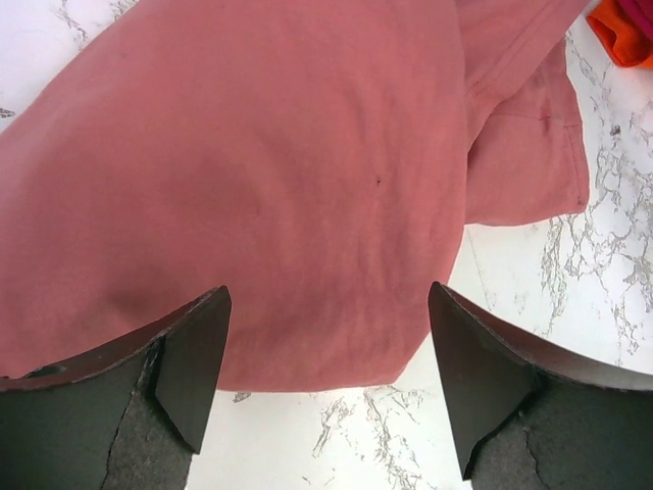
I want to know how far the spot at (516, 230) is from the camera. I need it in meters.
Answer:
0.280 m or so.
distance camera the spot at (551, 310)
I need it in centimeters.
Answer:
Close to 28.6 cm.
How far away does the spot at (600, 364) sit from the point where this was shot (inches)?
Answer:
Estimated at 3.1 in.
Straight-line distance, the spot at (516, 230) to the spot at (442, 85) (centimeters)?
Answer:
Roughly 12.5 cm in a straight line.
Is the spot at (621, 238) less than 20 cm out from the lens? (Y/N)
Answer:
N.
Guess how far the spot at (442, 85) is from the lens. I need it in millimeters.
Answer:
About 209 mm from the camera.
